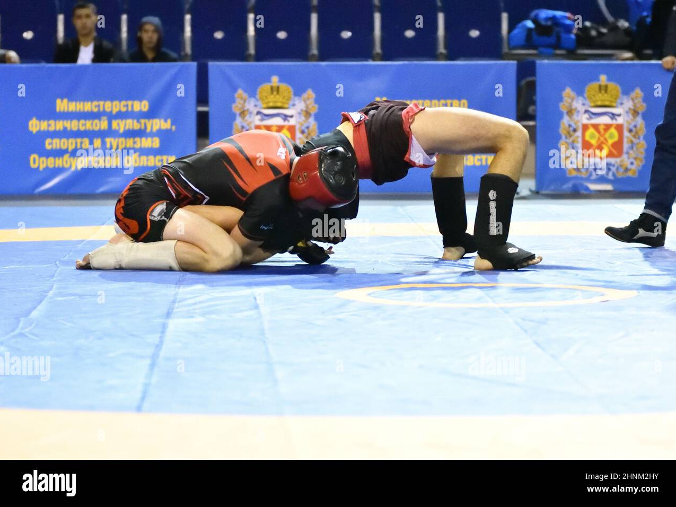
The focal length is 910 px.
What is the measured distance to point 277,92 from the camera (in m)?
8.24

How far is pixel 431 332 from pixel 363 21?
824 centimetres

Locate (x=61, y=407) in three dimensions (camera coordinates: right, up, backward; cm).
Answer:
(-67, -37, -221)

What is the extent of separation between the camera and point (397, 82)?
8.30m

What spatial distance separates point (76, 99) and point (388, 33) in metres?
4.03

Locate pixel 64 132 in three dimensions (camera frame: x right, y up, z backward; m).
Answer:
(-2.47, 1.10, -8.23)

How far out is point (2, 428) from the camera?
2055mm

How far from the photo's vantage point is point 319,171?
401 centimetres

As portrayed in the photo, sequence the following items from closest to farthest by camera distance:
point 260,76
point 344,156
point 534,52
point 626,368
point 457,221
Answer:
point 626,368
point 344,156
point 457,221
point 260,76
point 534,52

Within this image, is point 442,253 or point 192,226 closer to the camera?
point 192,226

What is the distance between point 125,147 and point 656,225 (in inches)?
193

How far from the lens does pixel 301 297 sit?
3645mm

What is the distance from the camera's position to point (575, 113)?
831 centimetres

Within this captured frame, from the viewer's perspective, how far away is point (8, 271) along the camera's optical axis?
4383mm

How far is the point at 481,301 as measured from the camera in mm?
3512

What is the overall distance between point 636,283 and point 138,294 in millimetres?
2125

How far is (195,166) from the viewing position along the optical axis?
4.37 metres

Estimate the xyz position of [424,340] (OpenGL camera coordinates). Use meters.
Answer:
(0.27, -0.27, -2.86)

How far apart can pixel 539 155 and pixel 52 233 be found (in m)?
4.56

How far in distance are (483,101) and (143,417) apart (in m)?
6.68

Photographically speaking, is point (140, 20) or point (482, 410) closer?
point (482, 410)
